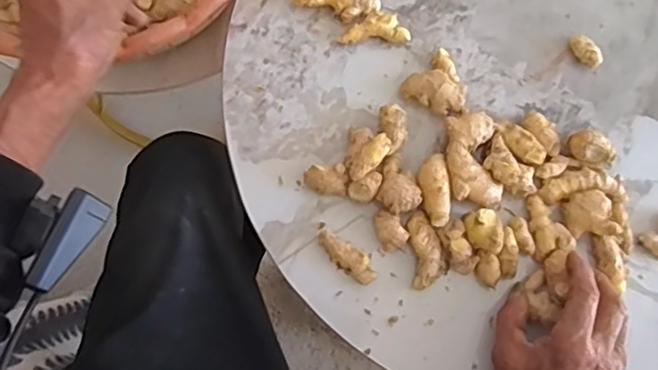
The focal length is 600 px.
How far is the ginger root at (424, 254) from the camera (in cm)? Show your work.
Edges: (417, 210), (424, 289)
Actual size ≈ 6.6 cm
Size in pixels = sqrt((424 - 417)^2 + (289 - 210)^2) = 79 px
Distance from the camera = focal length * actual size / size in pixels = 600 * 6.6 / 79 = 50.1 cm
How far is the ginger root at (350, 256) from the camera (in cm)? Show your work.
Edges: (318, 234), (375, 278)
Actual size ≈ 6.0 cm
Size in pixels = sqrt((375 - 318)^2 + (278 - 234)^2) = 72 px
Distance from the camera = focal length * actual size / size in pixels = 600 * 6.0 / 72 = 50.0 cm
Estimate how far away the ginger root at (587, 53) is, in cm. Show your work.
Edges: (572, 36), (598, 65)
Actual size ≈ 3.6 cm
Size in pixels = sqrt((598 - 572)^2 + (65 - 36)^2) = 39 px
Distance from the camera = focal length * actual size / size in pixels = 600 * 3.6 / 39 = 55.4 cm
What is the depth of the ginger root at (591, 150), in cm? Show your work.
Edges: (570, 135), (614, 161)
Actual size ≈ 4.4 cm
Size in pixels = sqrt((614 - 570)^2 + (161 - 135)^2) = 51 px
Distance from the camera = focal length * actual size / size in pixels = 600 * 4.4 / 51 = 51.8 cm
